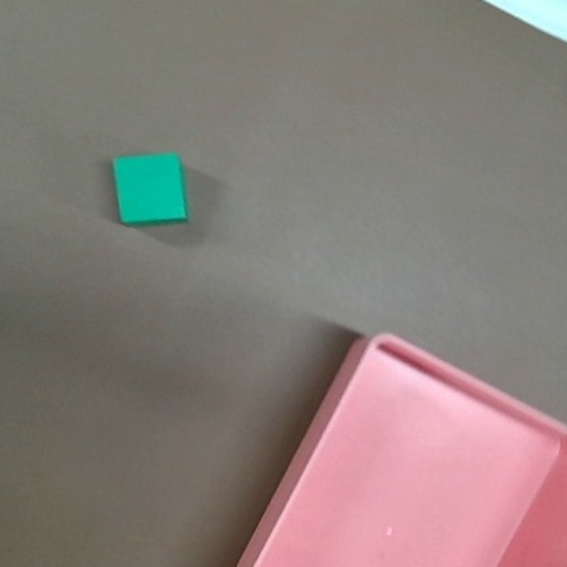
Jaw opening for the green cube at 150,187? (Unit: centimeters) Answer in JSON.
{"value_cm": 5.1}

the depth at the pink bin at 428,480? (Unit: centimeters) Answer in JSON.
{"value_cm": 59.4}

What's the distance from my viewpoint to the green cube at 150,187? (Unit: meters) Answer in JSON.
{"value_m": 0.494}

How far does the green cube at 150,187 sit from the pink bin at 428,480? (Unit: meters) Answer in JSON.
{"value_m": 0.348}

